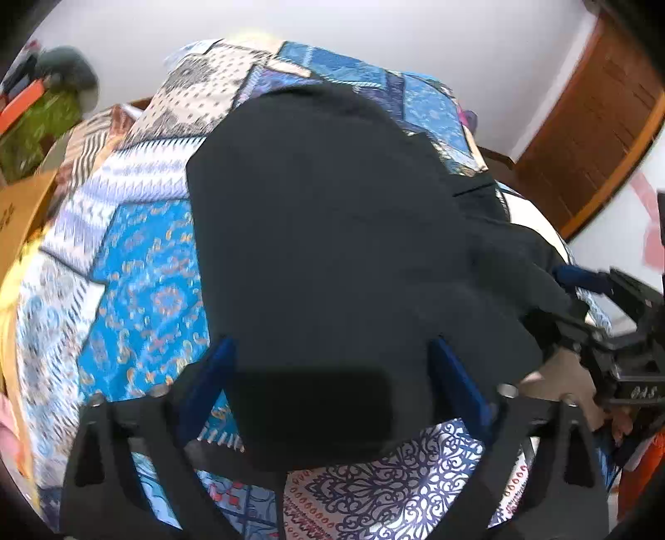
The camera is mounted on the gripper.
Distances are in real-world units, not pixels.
Straight-line distance, the point at (348, 50) to the point at (183, 352): one hundred thirty-seven centimetres.
Straight-line distance, the point at (129, 145) to the point at (309, 68): thirty-seven centimetres.
Straight-line distance, the point at (449, 121) to the point at (417, 88): twelve centimetres.
Looking through the camera, the point at (348, 50) is about ninety-one centimetres away.
Between the point at (183, 352) and the point at (449, 121), the one more in the foreground is the point at (183, 352).
The estimated depth of the point at (129, 145) from the camera is twenty-seven centimetres.
